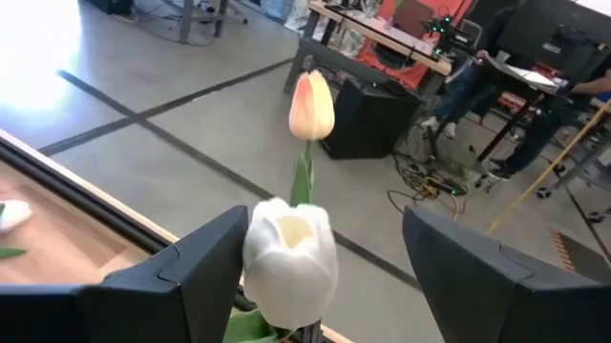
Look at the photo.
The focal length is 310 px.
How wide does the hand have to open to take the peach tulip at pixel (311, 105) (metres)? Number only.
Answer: 0.029
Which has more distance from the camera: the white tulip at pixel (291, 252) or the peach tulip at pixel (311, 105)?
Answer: peach tulip
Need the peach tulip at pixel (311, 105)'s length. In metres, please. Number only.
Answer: 0.048
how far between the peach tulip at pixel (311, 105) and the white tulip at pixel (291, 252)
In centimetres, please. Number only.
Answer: 13.9
